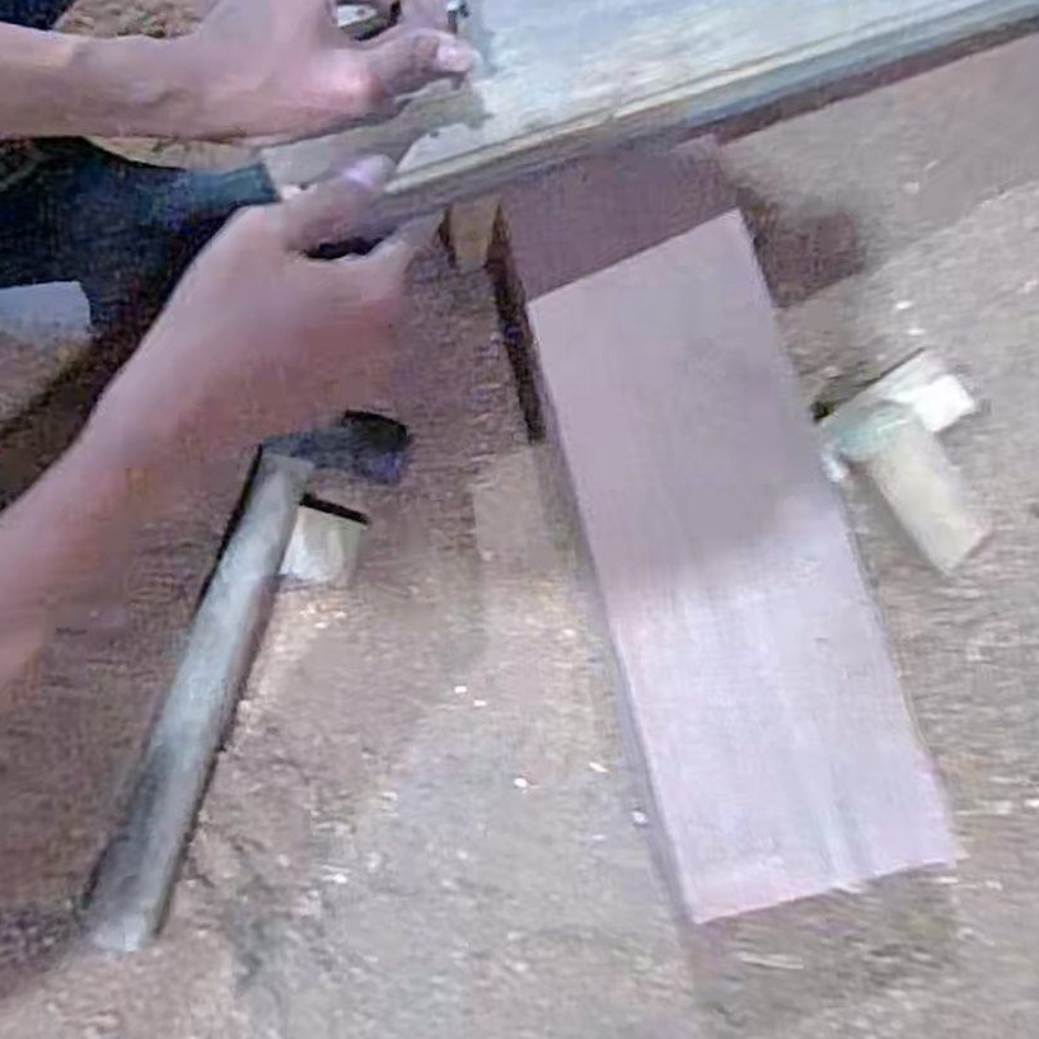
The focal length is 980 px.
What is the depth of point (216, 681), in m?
0.46
